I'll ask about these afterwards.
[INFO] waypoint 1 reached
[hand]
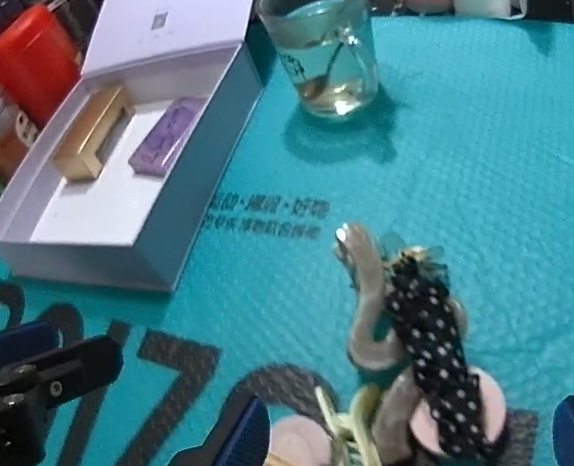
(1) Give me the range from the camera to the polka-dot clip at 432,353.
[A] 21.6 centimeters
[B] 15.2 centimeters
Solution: A
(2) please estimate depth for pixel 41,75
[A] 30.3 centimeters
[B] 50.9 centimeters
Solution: B
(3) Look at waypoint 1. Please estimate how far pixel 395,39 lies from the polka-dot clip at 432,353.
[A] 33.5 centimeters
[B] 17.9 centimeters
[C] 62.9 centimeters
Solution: A
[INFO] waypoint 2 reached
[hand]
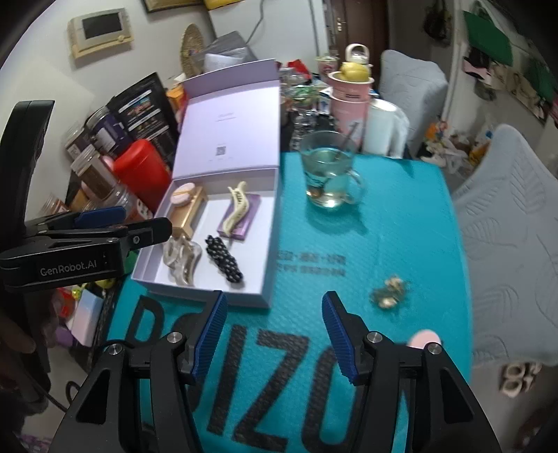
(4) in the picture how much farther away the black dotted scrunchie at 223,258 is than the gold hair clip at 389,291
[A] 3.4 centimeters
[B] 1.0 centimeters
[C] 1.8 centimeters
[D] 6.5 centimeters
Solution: D
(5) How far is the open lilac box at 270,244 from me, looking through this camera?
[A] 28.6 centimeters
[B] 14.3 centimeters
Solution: A
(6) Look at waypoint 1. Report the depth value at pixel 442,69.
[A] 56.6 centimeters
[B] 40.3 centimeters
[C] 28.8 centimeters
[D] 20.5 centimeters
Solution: B
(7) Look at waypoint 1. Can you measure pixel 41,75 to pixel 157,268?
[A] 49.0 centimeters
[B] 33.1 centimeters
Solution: B
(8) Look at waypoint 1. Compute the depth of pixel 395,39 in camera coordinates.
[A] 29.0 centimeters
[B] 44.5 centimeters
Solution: B
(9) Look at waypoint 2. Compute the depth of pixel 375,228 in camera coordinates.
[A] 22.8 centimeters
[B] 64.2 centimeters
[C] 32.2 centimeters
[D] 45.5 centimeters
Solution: C
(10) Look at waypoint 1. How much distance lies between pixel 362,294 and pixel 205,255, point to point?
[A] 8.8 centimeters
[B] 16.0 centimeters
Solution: B
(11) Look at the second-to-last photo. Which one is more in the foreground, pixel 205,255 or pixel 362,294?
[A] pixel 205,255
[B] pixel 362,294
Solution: B
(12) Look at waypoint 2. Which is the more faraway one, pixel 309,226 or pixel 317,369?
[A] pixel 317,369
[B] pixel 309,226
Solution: B
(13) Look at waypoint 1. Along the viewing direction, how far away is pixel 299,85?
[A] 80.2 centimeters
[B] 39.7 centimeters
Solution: B
